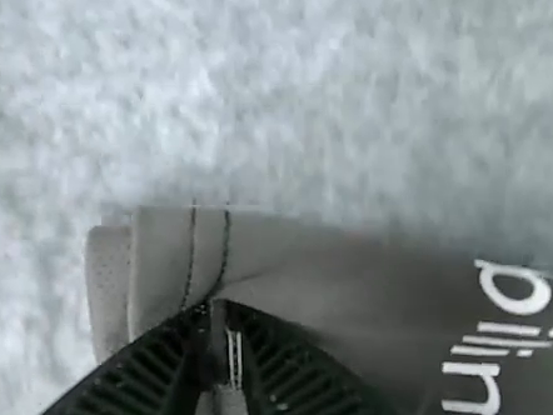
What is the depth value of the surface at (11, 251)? 12.0 centimeters.
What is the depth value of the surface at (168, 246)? 11.7 centimeters.
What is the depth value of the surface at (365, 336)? 12.4 centimeters.
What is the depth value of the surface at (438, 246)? 12.4 centimeters.
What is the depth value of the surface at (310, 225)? 12.1 centimeters.
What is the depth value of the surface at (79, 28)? 10.7 centimeters.
